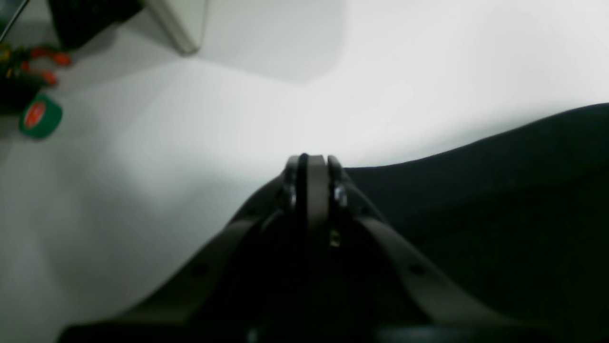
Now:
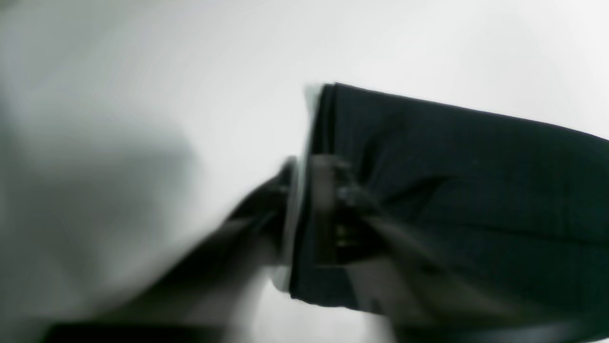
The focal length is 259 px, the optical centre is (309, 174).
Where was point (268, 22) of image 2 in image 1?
[200, 140]
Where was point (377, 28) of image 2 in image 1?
[292, 122]
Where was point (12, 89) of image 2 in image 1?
[25, 238]
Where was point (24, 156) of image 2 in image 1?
[30, 292]
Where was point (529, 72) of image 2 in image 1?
[455, 126]
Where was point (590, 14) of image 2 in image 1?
[521, 42]
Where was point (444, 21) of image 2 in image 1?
[355, 98]
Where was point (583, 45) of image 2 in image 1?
[519, 79]
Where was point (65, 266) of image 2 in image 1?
out of view
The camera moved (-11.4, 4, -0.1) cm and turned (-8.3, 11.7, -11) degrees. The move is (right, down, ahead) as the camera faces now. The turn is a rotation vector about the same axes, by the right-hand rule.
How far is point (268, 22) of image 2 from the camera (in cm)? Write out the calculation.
Match in image 1: (200, 140)
Lens distortion: small
With the camera's turn undone = (200, 140) rotated by (8.3, -11.7, 11) degrees = (139, 65)
Parallax in x = 139 − 268 = -129 px
Pixels from centre = 139 − 309 = -170 px
Depth = (focal length × move right − pixels from centre × move ahead) ÷ parallax = (259 × (-11.4) − (-170) × (-0.1)) ÷ (-129) = (-2952.6 − 17) ÷ (-129) = -2969.6 ÷ (-129) = 23.0 cm
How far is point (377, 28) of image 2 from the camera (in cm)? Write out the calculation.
Match in image 1: (292, 122)
Lens distortion: small
With the camera's turn undone = (292, 122) rotated by (8.3, -11.7, 11) degrees = (251, 71)
Parallax in x = 251 − 377 = -126 px
Pixels from centre = 251 − 309 = -58 px
Depth = (focal length × move right − pixels from centre × move ahead) ÷ parallax = (259 × (-11.4) − (-58) × (-0.1)) ÷ (-126) = (-2952.6 − 5.8) ÷ (-126) = -2958.4 ÷ (-126) = 23.5 cm
